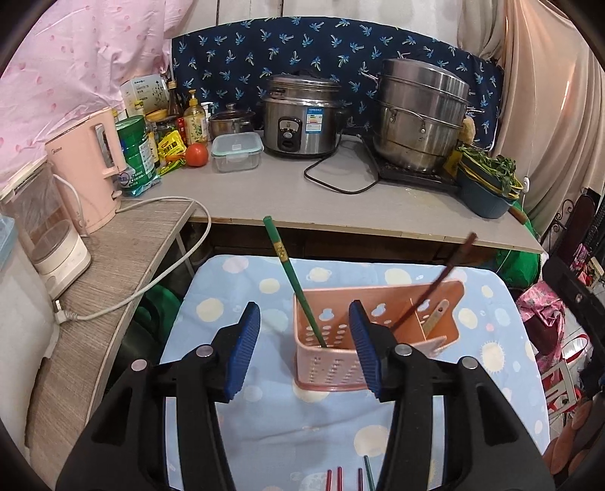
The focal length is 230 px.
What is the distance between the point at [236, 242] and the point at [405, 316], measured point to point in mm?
468 mm
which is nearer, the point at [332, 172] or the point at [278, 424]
The point at [278, 424]
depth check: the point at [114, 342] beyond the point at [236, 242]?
No
